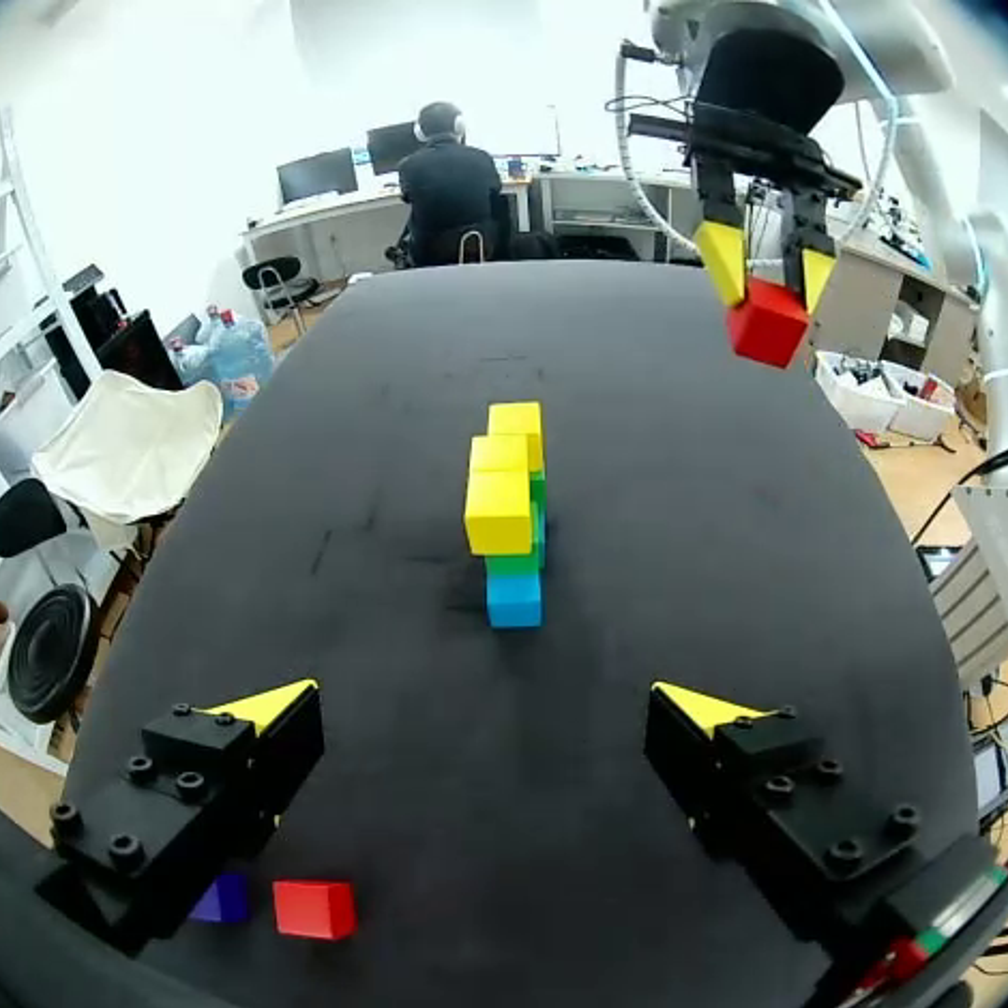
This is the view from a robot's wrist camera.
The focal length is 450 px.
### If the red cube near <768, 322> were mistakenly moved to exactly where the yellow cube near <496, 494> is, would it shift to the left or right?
left

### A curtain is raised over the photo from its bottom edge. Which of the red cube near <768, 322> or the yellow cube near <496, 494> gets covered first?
the yellow cube

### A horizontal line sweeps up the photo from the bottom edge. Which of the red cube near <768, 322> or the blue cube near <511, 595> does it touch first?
the blue cube

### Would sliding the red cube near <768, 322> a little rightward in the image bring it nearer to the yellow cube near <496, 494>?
no

